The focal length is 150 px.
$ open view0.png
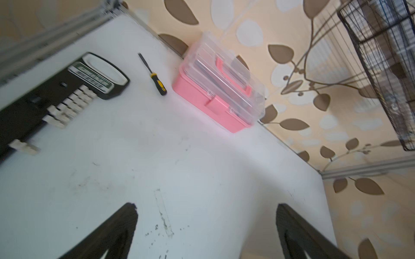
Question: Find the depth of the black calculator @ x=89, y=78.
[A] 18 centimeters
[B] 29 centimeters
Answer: B

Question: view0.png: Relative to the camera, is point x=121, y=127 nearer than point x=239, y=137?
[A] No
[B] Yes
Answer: B

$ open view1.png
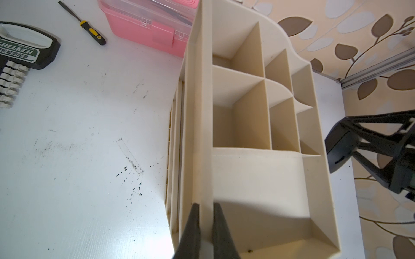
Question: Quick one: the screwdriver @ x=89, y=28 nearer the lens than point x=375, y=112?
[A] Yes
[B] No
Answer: A

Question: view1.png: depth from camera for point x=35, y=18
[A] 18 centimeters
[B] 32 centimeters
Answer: B

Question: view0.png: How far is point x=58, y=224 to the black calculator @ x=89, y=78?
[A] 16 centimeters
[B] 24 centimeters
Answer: B

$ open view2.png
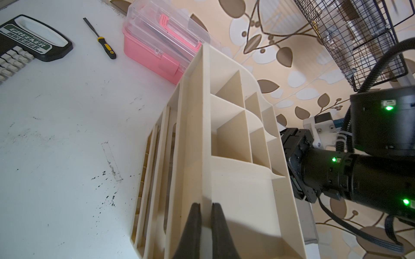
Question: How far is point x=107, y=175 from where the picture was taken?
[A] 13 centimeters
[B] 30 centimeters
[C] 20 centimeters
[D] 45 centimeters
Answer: B

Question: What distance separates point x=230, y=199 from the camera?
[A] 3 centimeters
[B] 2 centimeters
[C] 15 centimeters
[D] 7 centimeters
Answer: C

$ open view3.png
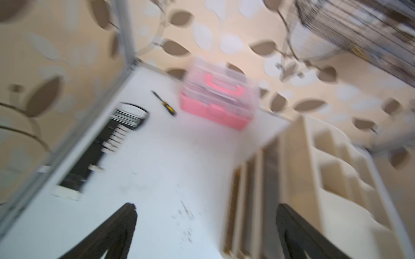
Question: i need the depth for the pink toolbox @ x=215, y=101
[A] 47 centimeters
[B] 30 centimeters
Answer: A

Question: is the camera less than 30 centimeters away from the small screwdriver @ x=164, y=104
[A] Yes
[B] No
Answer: B

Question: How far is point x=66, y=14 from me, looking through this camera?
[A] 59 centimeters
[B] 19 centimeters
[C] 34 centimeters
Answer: C

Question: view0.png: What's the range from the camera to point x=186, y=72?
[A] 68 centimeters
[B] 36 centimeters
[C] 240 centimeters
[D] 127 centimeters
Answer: B

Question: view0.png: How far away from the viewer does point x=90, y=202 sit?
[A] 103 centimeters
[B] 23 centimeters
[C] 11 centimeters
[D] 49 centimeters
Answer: B

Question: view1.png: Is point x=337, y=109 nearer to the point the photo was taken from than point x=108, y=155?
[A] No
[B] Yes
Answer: A

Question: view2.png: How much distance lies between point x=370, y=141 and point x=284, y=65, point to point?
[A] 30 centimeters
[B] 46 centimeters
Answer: B

